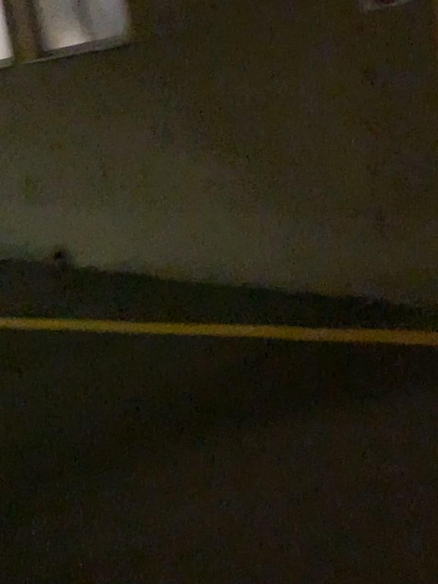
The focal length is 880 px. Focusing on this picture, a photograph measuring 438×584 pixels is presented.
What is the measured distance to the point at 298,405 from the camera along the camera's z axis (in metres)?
3.91

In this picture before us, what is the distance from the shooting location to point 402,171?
4.52 m

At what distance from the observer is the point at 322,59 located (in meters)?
4.61

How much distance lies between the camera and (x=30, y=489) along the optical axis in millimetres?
3545

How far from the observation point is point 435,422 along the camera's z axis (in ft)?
11.6

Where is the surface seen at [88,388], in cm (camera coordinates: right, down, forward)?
(-67, 50, 457)

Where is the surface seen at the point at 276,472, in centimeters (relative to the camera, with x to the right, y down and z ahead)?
(22, 67, 333)

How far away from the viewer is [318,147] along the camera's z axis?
479 centimetres

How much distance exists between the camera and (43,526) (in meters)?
3.22

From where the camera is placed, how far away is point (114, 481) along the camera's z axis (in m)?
3.50

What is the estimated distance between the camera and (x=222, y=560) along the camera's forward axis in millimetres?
2825

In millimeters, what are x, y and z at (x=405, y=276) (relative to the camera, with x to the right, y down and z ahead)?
(991, -84, 4686)

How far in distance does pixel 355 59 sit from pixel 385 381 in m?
1.65
